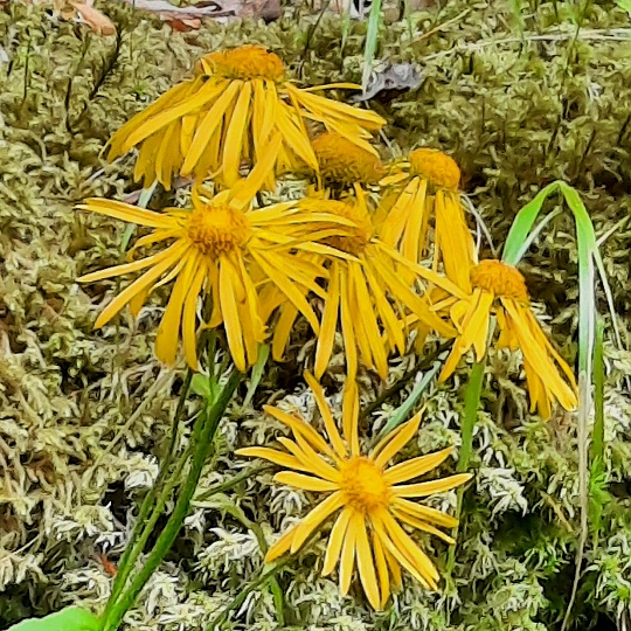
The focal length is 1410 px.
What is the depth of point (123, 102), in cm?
41.6
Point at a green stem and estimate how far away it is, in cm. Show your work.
Pixel: (148, 508)
Endpoints: (104, 628), (191, 371)
Span in pixels = sqrt((191 - 104)^2 + (628 - 371)^2) = 271 px
Actual span ≈ 5.3 cm
Distance from the camera = focal length * actual span / span in pixels = 1410 * 5.3 / 271 = 27.6 cm
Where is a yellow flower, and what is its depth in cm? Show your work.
Pixel: (235, 122)
Endpoints: (111, 140), (380, 117)
Span in pixels = sqrt((380 - 111)^2 + (140 - 117)^2) = 270 px
Actual span ≈ 5.5 cm
Distance from the camera = focal length * actual span / span in pixels = 1410 * 5.5 / 270 = 28.7 cm
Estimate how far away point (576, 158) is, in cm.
40.2
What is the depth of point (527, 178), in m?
0.401
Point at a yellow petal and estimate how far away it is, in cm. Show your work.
Pixel: (328, 323)
Endpoints: (319, 378), (337, 262)
Span in pixels = sqrt((337 - 319)^2 + (378 - 262)^2) = 117 px
Actual span ≈ 2.2 cm
Distance from the camera = focal length * actual span / span in pixels = 1410 * 2.2 / 117 = 26.5 cm
